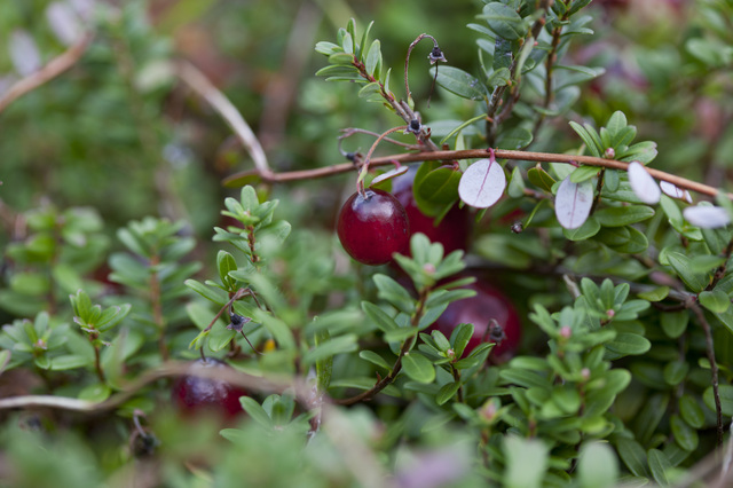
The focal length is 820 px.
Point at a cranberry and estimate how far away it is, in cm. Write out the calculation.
Location: (483, 320)
Edges: (450, 304), (520, 338)
Span in pixels = sqrt((520 - 450)**2 + (338 - 304)**2) = 78 px
Physical span ~ 1.7 cm
Distance = focal length * physical span / span in pixels = 820 * 1.7 / 78 = 17.9 cm
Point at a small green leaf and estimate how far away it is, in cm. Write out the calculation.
Location: (623, 215)
Edges: (597, 218), (653, 212)
Span in pixels = sqrt((653 - 597)**2 + (218 - 212)**2) = 56 px
Physical span ~ 1.1 cm
Distance = focal length * physical span / span in pixels = 820 * 1.1 / 56 = 16.1 cm
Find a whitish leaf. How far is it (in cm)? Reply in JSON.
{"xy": [573, 203], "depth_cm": 15.1}
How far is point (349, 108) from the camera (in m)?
0.234
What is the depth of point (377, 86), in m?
0.152
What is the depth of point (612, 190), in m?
0.153
